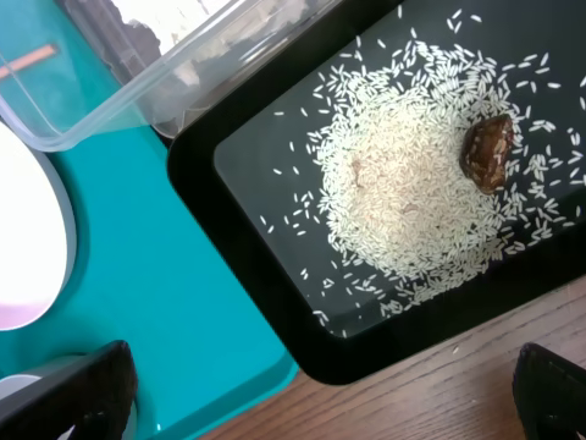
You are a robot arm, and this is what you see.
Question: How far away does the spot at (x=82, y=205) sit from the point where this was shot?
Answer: Somewhere near 31.8 cm.

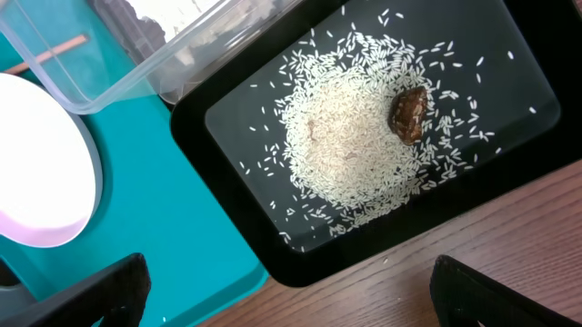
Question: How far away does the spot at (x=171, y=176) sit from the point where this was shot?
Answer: Somewhere near 29.4 cm.

